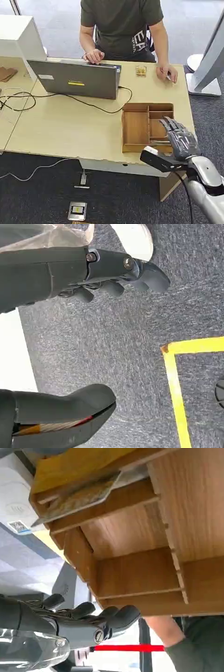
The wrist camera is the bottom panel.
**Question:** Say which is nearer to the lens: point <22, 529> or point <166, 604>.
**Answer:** point <166, 604>

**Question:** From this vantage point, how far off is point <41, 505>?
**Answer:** roughly 17.5 centimeters

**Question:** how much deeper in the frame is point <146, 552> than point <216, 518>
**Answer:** roughly 4.4 centimeters

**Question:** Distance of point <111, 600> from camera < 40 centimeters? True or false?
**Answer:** true

